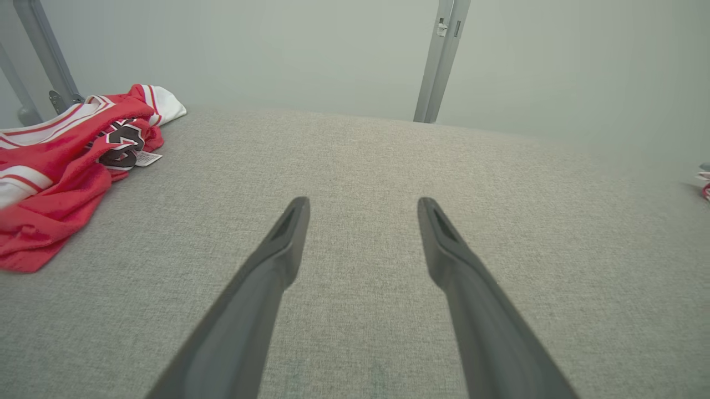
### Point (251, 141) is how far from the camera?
approx. 32.7 cm

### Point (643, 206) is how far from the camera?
approx. 30.1 cm

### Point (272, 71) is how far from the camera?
approx. 64.2 cm

